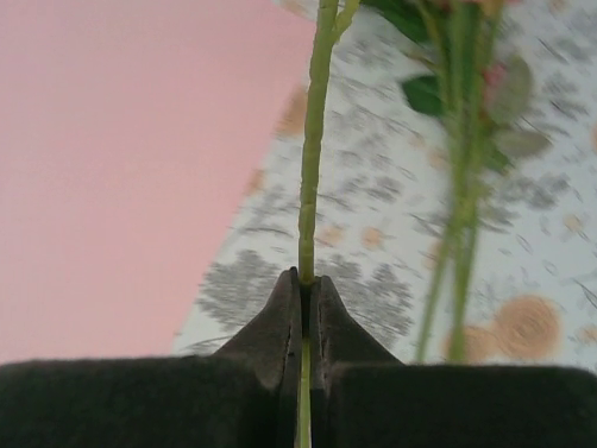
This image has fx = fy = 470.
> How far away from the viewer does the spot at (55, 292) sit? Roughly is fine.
I'd say 33 cm.
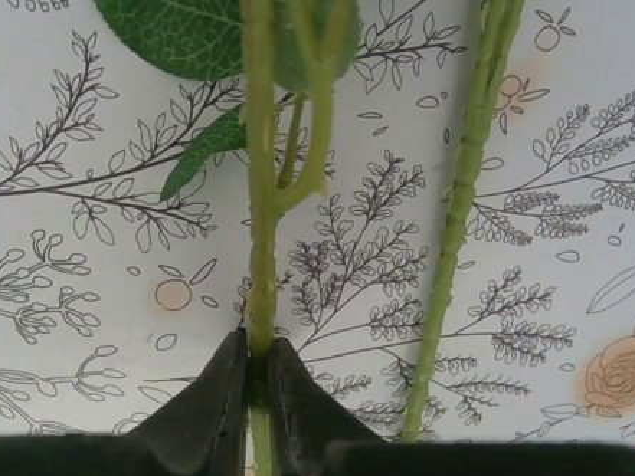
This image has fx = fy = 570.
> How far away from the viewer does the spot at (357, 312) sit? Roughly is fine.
I'd say 15 cm.
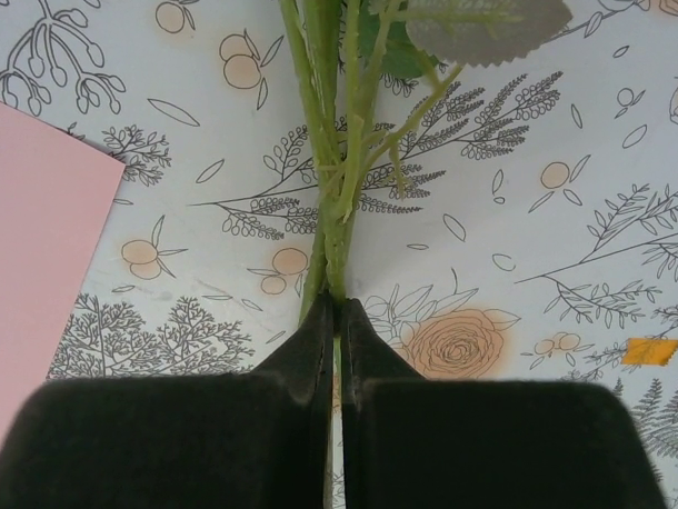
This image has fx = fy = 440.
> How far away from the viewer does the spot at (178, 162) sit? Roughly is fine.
I'd say 13 cm.
